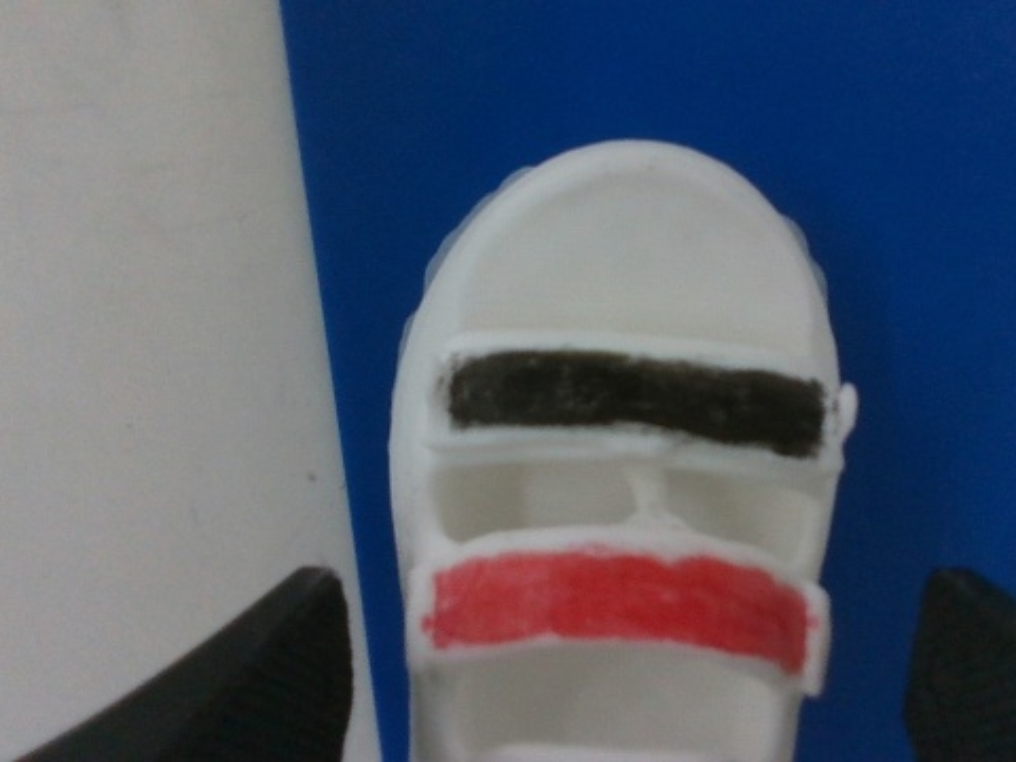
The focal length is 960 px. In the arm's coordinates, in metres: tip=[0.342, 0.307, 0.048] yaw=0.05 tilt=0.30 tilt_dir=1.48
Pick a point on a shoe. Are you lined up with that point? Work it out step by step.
Shoe: pixel (638, 644)
Going straight down, the gripper lands at: (637, 634)
Error right in the picture ≈ -0.002 m
Error up in the picture ≈ 0.004 m
Picture right, in the arm's axes = (cos(yaw), sin(yaw)) = (cos(0.05), sin(0.05)) = (0.999, 0.050)
Picture up, in the arm's axes = (-sin(yaw), cos(yaw)) = (-0.050, 0.999)
Move = error right × picture right + error up × picture up = -0.002 × (0.999, 0.050) + 0.004 × (-0.050, 0.999) = (-0.002, 0.004) m
New position = tip + move = (0.342, 0.307) + (-0.002, 0.004) = (0.340, 0.311) m
Distance to move = √((-0.002)² + 0.004²) = 0.004 m
Lined up (within 0.02 m)? 0.004 < 0.02, so yes
